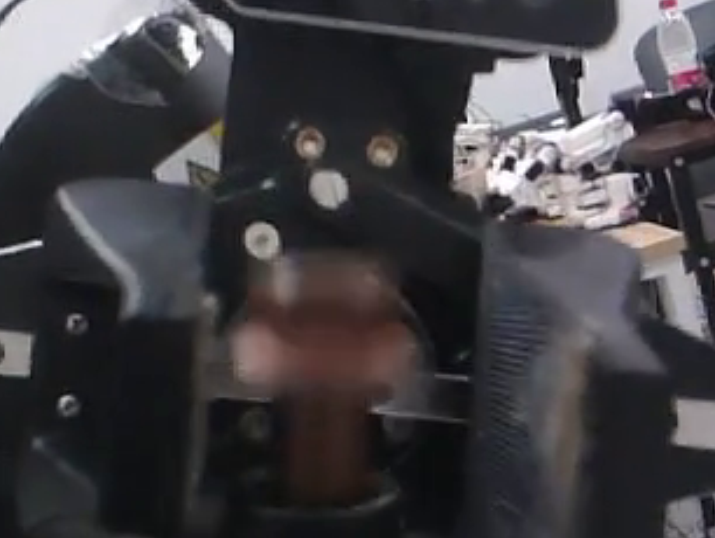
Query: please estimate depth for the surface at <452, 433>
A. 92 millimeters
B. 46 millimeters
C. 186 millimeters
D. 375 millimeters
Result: C.
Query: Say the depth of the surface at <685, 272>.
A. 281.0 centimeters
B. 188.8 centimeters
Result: B.
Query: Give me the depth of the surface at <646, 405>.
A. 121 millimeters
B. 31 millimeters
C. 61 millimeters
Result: A.
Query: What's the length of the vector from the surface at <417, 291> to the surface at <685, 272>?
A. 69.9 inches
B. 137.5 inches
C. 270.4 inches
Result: A.
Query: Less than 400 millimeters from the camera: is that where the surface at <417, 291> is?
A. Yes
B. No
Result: A.
